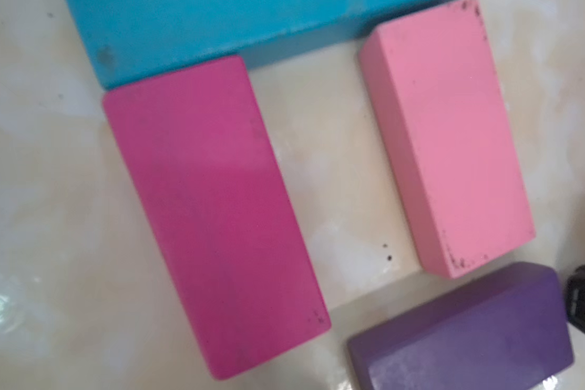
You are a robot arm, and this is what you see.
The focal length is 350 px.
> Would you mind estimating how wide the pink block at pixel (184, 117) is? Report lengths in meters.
0.028 meters
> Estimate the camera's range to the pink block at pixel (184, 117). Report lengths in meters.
0.072 meters
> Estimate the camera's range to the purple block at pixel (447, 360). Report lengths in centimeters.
8.7 centimeters
